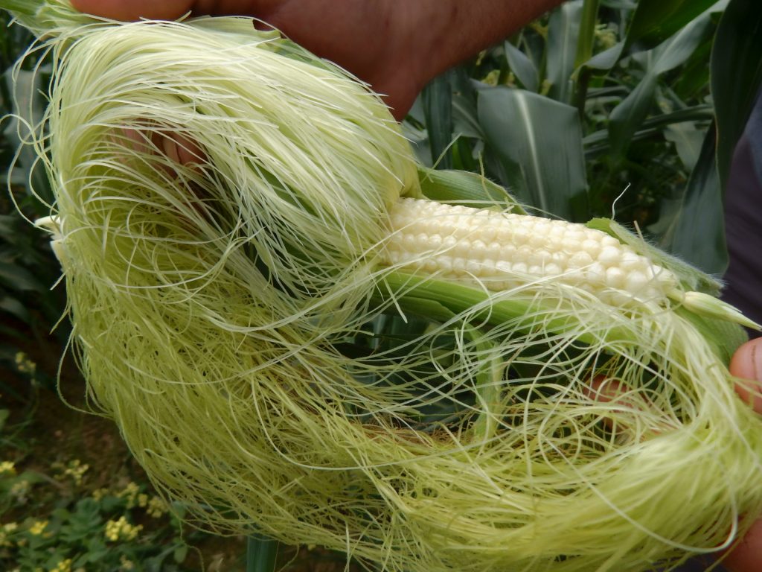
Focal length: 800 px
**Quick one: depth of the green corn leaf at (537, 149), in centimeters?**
Estimated at 50.4 cm.

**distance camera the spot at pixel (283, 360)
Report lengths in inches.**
Looks like 14.3 in.

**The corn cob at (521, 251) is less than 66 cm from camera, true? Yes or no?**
Yes

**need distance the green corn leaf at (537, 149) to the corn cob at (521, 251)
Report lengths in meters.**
Best guess: 0.188 m.

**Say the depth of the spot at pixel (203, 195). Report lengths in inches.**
14.6 in.

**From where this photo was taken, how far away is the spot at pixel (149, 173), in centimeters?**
Its depth is about 36.3 cm.

